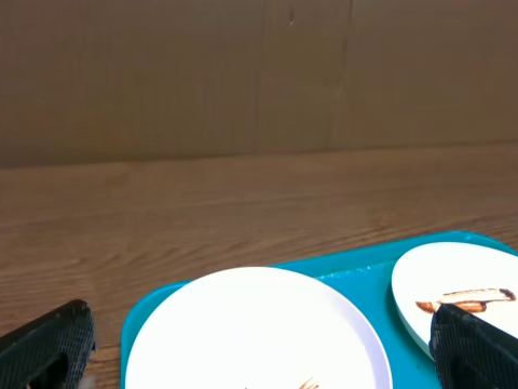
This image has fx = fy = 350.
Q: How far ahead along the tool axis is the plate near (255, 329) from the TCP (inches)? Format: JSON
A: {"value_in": 5.7}
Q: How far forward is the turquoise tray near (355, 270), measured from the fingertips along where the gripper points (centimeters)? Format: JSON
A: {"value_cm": 22.5}
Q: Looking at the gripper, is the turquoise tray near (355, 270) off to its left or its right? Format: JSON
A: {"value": "right"}
